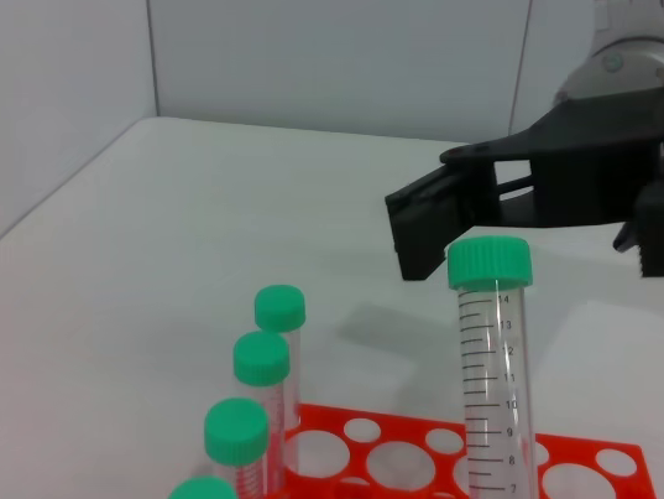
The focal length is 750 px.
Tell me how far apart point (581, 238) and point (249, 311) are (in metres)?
0.28

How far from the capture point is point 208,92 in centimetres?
79.3

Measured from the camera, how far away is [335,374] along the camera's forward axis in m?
0.45

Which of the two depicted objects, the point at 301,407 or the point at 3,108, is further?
the point at 3,108

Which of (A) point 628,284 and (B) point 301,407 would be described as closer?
(B) point 301,407

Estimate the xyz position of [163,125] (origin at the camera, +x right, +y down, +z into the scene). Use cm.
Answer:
(-17.4, -12.8, 78.0)

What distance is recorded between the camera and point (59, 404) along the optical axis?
0.41 m

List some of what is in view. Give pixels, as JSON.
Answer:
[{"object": "tube", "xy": [492, 394]}]

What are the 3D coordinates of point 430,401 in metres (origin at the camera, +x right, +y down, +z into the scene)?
(0.056, 0.087, 0.430)

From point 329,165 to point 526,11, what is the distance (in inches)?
9.14

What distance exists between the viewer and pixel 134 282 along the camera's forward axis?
1.710 feet

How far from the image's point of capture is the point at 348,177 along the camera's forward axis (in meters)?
0.69

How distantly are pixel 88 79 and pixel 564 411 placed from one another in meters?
0.47

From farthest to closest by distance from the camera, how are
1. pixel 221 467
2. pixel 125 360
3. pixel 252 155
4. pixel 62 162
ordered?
1. pixel 252 155
2. pixel 62 162
3. pixel 125 360
4. pixel 221 467

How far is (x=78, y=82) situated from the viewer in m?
0.64

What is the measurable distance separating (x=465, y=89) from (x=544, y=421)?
1.378 ft

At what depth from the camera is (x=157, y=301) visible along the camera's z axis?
1.651 ft

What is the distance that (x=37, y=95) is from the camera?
0.58 metres
